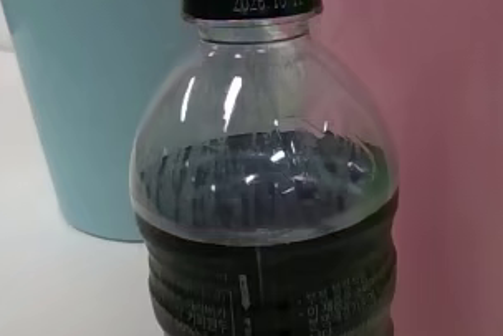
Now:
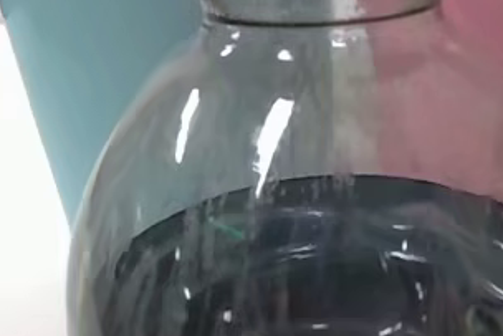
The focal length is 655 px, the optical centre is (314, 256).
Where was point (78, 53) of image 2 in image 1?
[76, 66]
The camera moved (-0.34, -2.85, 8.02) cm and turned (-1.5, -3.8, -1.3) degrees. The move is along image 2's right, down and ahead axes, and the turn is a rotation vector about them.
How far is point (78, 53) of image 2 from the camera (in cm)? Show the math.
Match in image 1: (76, 66)
Lens distortion: small
With the camera's turn undone = (76, 66) rotated by (1.5, 3.8, 1.3) degrees = (127, 47)
Parallax in x = 127 - 78 = 49 px
Pixels from centre = 127 - 314 = -187 px
Depth = (focal length * move right - pixels from centre * move ahead) / parallax = (655 * (-0.34) - (-187) * 8.02) / 49 = (-222.7 - (-1499.74)) / 49 = 1277.04 / 49 = 26.1 cm
